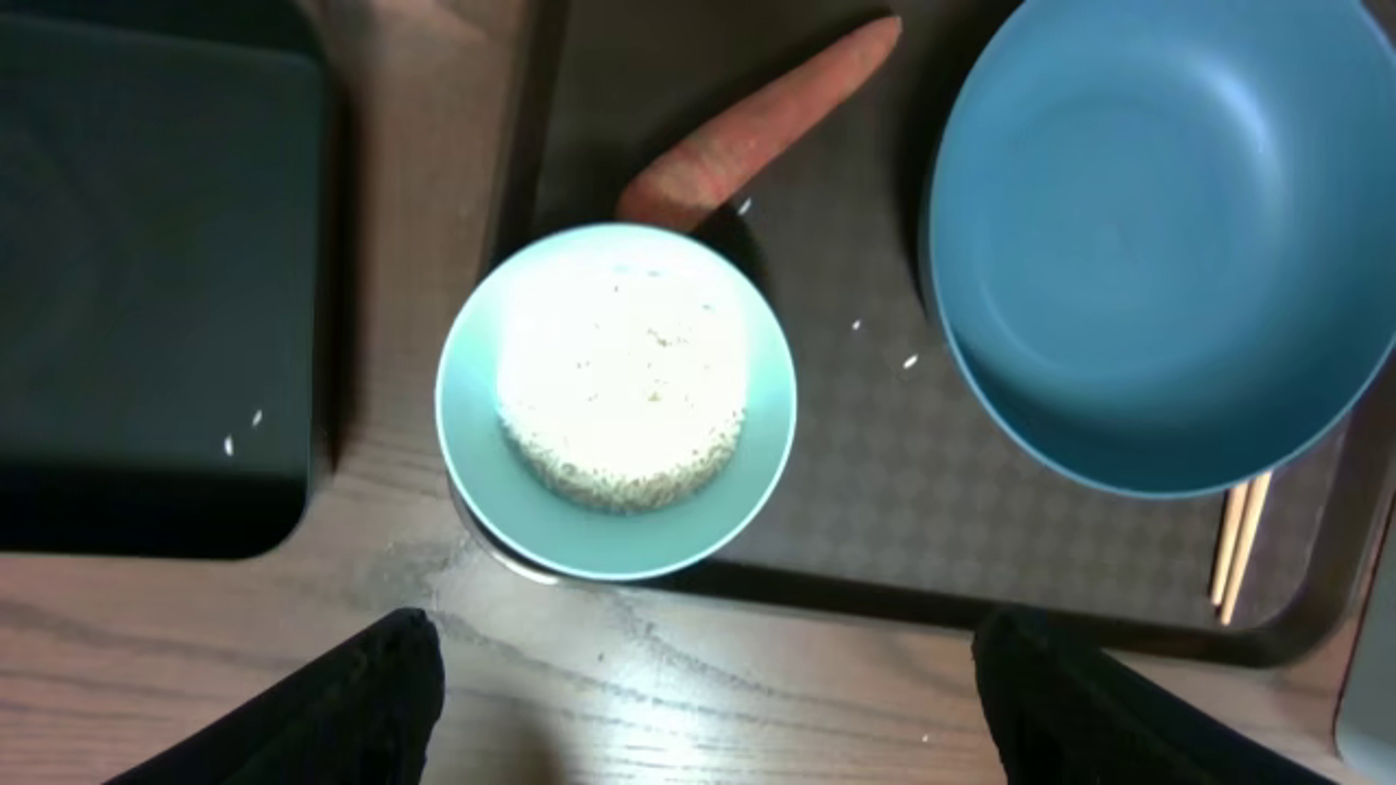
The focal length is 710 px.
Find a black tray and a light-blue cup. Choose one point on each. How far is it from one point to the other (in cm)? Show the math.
Black tray: pixel (919, 530), depth ≈ 30.6 cm
Light-blue cup: pixel (590, 544), depth ≈ 25.7 cm
Gap across the image ≈ 13.5 cm
Depth gap = 30.6 - 25.7 = 4.9 cm
Straight-line distance = √(gap across the image² + depth gap²) = √(13.5² + 4.9²) = 14.4 cm
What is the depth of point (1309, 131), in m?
0.280
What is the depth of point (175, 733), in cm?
27.9
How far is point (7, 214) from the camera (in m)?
0.248
